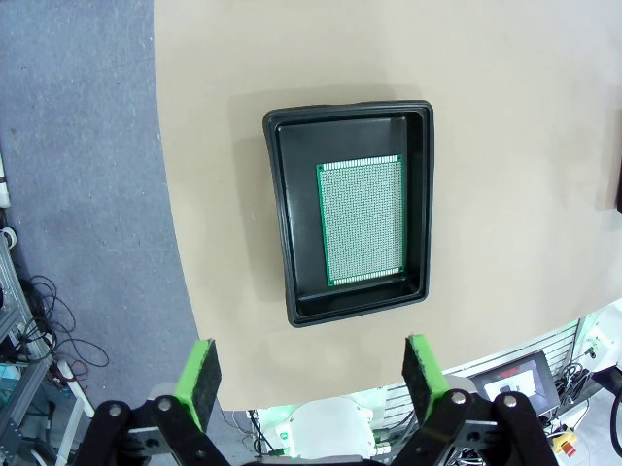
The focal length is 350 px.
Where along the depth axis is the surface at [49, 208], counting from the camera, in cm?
Its depth is about 104 cm.
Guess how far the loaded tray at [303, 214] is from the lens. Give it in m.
Maybe 0.31 m.
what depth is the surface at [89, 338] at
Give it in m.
I'd say 1.26 m.
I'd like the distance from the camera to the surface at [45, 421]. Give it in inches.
Estimated at 51 in.
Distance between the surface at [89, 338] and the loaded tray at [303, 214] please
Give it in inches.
Best guess: 56 in.
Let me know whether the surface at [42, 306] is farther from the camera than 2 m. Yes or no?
no
